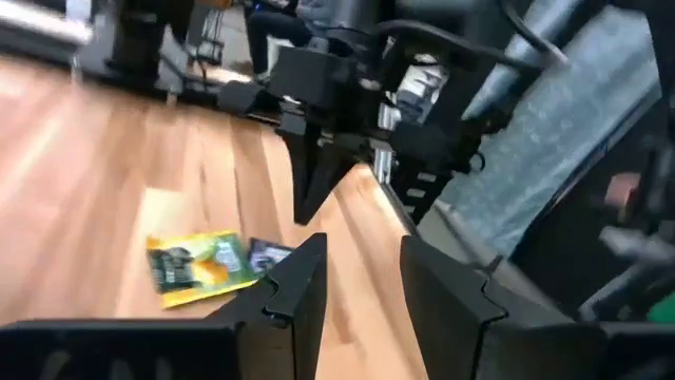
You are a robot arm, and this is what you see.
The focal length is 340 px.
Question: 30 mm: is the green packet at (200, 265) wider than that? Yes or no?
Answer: Yes.

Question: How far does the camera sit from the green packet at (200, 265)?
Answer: 279 mm.

